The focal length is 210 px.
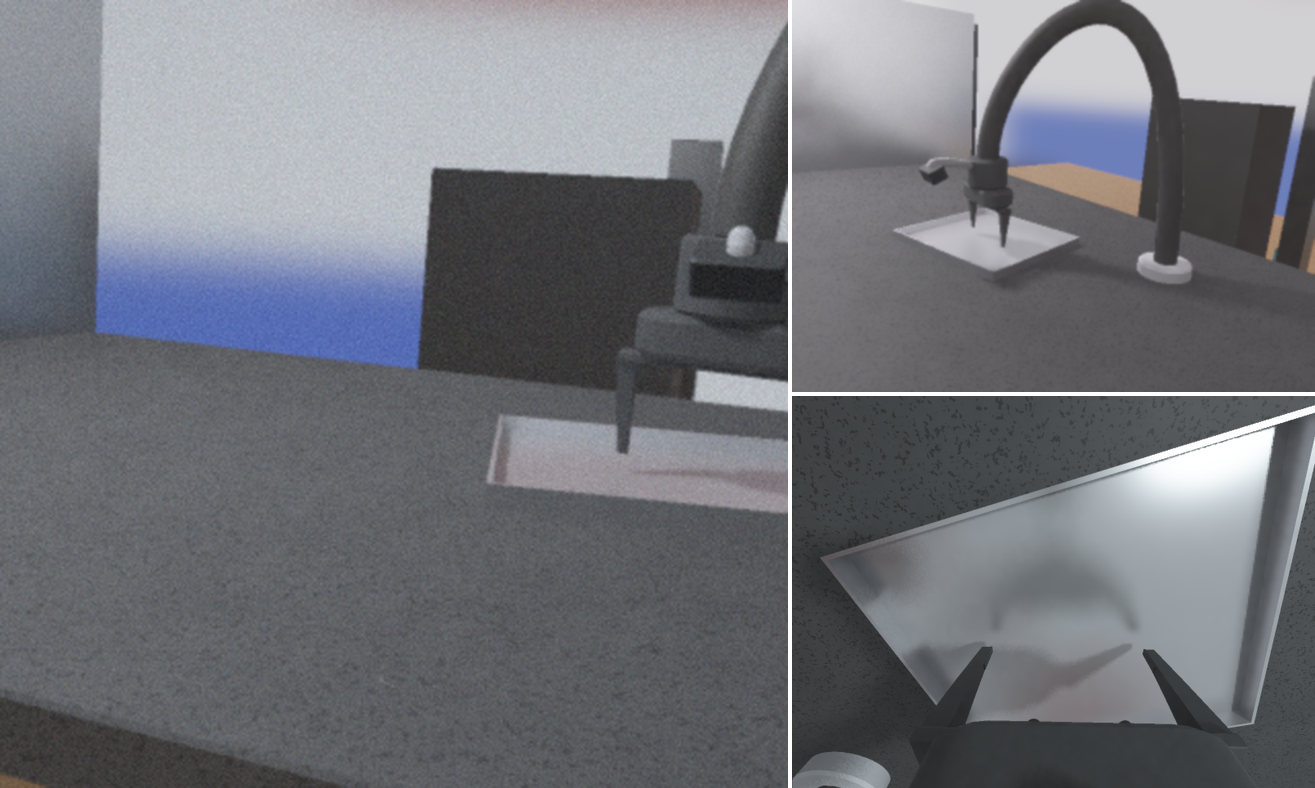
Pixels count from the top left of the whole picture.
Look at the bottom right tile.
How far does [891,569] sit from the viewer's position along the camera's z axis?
0.136 metres

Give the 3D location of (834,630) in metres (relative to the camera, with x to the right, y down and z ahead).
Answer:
(-0.168, 0.030, 0.160)

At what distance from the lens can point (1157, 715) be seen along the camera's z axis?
202 mm

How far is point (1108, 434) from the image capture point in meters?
0.108

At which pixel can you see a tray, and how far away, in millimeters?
[1102, 583], 141 millimeters

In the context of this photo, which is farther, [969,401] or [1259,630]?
[1259,630]

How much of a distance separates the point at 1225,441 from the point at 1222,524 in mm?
43

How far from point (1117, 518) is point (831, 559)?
170 mm

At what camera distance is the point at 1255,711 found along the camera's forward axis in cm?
18.1

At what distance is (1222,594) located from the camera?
145 millimetres

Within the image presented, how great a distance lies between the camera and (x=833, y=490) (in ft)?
0.388

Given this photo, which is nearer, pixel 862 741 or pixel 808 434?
pixel 808 434

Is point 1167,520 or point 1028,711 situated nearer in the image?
point 1167,520

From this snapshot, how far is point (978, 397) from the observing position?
0.101 meters

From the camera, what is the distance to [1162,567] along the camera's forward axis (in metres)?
0.136

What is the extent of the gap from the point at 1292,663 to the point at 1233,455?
18.5 cm

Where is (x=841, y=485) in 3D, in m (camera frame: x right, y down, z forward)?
(-0.119, -0.060, 0.117)
